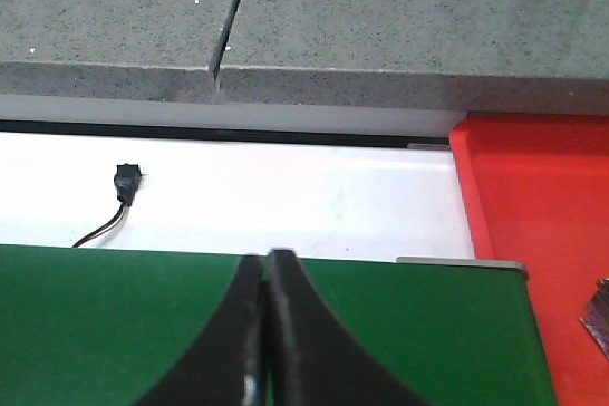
Looking down the gripper's axis, the fingertips are behind the red tray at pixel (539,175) by 349 mm.
The lateral move that lines the hand up with the red tray is 237 mm to the right.
